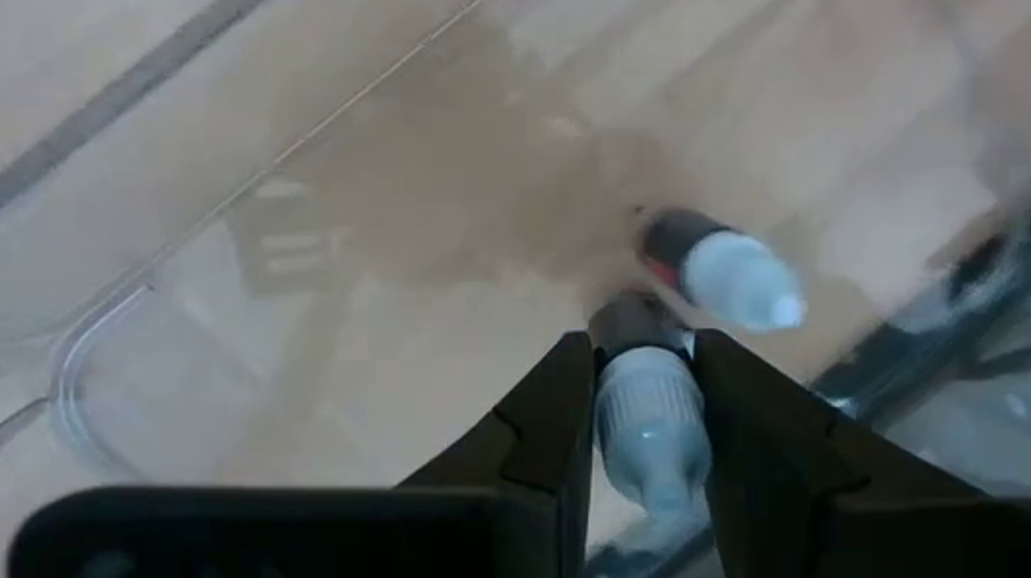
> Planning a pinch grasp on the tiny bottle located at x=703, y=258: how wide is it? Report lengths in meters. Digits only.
0.017
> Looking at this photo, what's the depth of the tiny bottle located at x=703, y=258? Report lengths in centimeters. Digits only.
12.9
